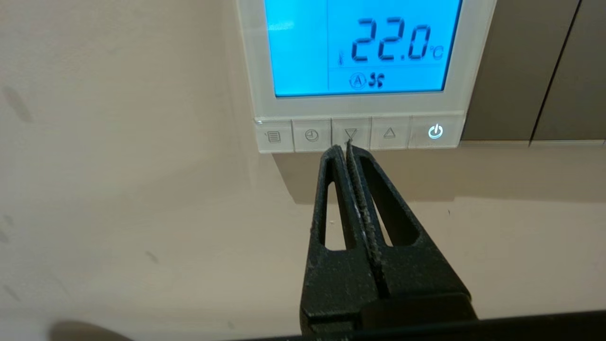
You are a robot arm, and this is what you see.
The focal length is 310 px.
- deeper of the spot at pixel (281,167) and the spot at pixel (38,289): The spot at pixel (38,289)
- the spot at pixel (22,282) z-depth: 217mm
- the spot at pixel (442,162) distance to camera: 150mm
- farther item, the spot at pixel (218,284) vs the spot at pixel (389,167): The spot at pixel (218,284)
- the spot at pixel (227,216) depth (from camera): 175mm
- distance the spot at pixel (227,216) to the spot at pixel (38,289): 168mm
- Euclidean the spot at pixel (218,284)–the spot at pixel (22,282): 144mm
